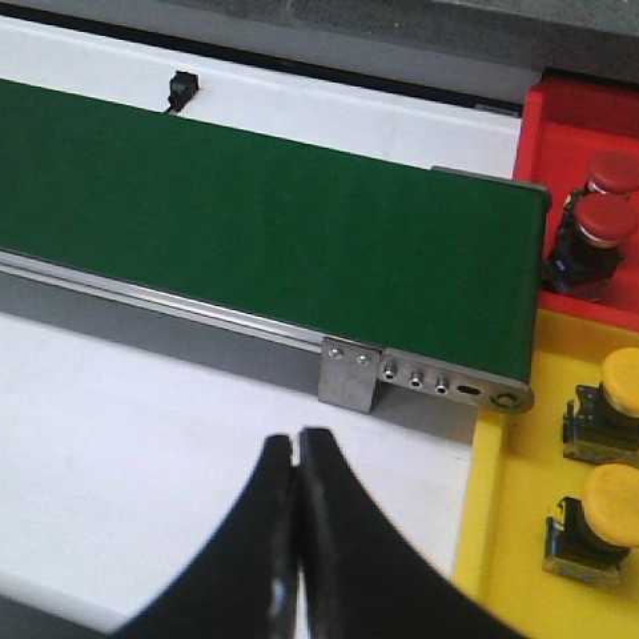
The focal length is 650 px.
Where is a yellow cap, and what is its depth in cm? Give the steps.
Position in the image: (626, 511)
Opposite edges: (625, 465), (625, 546)
Size in the image = 546 - 465 = 81 px
Real size ≈ 3.6 cm
Distance = focal length × real size / size in the image = 650 × 3.6 / 81 = 28.9 cm
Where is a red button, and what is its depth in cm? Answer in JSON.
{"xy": [618, 172], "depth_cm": 42.3}
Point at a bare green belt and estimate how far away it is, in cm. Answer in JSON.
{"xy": [262, 236], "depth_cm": 39.9}
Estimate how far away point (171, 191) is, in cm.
42.3
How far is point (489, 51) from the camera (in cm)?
53.8
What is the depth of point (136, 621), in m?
0.064
